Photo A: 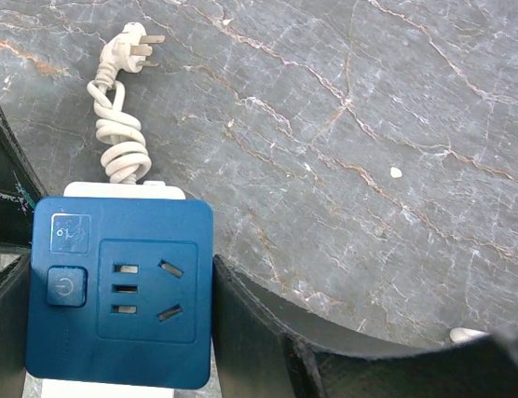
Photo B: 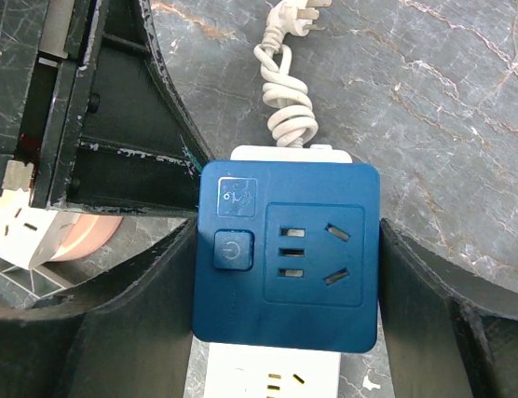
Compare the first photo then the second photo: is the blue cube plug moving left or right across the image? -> right
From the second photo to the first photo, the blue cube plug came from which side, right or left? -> right
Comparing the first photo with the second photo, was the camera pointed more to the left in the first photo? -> no
